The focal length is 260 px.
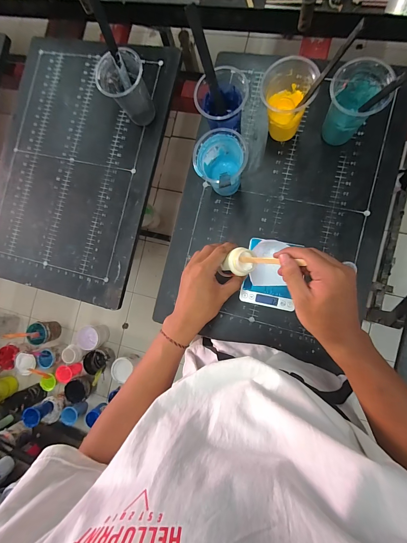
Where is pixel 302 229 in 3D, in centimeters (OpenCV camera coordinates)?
(19.4, -8.2, 49.9)

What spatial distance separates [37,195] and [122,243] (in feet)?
0.808

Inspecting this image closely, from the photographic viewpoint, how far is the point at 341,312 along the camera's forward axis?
28.2 centimetres

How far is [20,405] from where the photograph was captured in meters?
1.340

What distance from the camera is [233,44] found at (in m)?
1.282

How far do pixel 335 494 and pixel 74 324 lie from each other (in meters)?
1.514

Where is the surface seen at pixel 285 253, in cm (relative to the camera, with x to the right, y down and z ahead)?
(10.1, -2.2, 31.3)

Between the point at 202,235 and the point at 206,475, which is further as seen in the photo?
the point at 202,235

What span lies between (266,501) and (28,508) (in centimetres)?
21.8

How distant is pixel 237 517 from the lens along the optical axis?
18.0 centimetres

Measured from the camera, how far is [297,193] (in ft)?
1.658

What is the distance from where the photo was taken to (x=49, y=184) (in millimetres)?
591

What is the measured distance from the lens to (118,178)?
0.572m

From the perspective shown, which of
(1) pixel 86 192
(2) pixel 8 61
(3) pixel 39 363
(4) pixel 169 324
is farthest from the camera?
(3) pixel 39 363

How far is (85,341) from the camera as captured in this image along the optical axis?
1.354m

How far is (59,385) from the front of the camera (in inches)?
53.16

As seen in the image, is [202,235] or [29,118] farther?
[29,118]

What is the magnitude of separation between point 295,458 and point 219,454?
0.228ft

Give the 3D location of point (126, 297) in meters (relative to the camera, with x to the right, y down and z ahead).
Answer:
(-0.417, 0.138, 1.379)

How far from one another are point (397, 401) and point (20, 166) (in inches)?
32.41

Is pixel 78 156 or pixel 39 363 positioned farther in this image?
pixel 39 363

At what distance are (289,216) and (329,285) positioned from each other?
26.0 centimetres

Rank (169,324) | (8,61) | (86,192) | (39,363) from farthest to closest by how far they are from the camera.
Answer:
(39,363)
(8,61)
(86,192)
(169,324)
